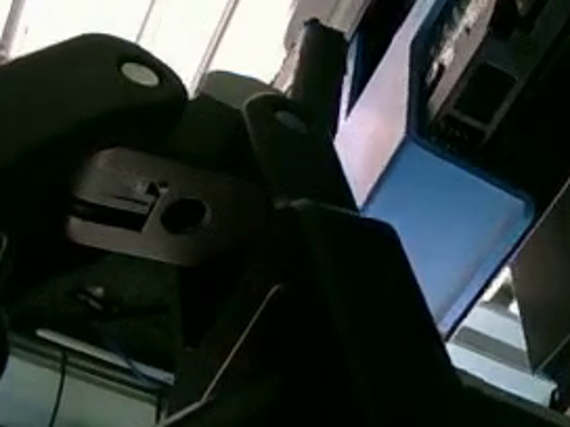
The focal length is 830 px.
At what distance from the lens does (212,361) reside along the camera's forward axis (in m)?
0.105

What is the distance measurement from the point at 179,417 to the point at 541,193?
0.065 m

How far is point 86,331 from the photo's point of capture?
120.6 cm

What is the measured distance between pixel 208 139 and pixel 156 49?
17.6 cm

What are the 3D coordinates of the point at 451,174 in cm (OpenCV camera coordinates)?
(2.3, -0.5, 11.5)

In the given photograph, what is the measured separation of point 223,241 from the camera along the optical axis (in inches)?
4.37

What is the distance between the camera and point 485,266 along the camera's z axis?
0.399 ft

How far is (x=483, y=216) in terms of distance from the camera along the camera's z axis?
4.61 inches

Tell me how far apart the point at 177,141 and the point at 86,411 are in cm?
134.2

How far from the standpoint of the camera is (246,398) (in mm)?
81

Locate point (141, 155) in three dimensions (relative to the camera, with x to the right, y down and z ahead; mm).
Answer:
(-17, -7, 104)

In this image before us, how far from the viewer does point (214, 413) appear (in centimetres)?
7.8

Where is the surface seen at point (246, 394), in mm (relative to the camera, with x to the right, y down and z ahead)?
(-4, 18, 82)

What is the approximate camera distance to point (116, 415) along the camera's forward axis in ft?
4.507

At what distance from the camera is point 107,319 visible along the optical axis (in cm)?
125.3

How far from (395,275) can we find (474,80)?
1.38 inches

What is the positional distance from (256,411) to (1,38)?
237 mm

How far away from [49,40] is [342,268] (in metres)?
0.222
